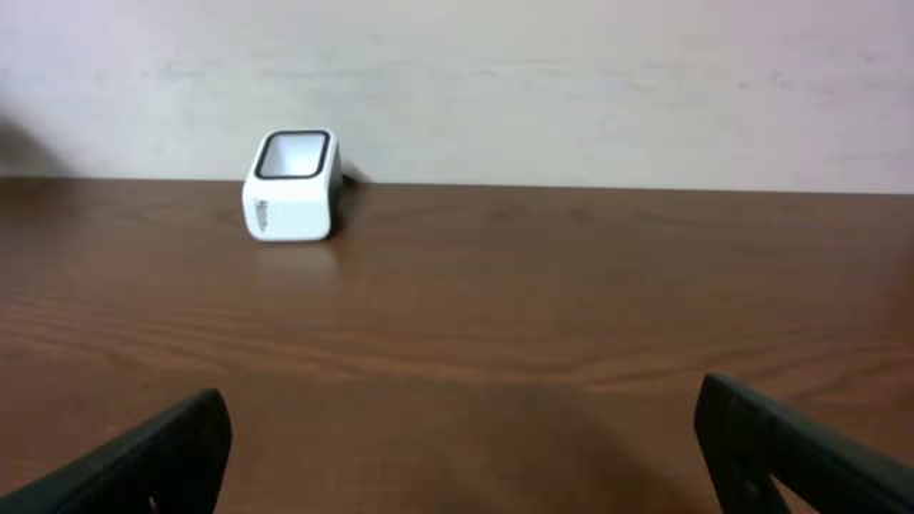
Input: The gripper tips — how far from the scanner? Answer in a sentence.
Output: I'd put it at 410 millimeters.
